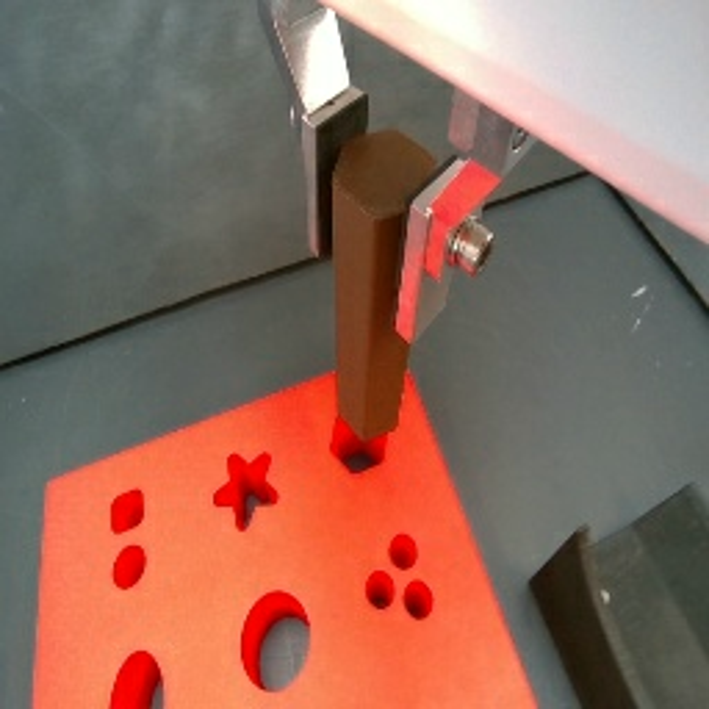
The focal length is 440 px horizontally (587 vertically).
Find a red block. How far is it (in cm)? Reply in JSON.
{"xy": [153, 566], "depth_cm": 23.6}
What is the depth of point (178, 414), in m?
0.335
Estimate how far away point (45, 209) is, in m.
0.340
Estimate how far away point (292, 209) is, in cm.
38.3
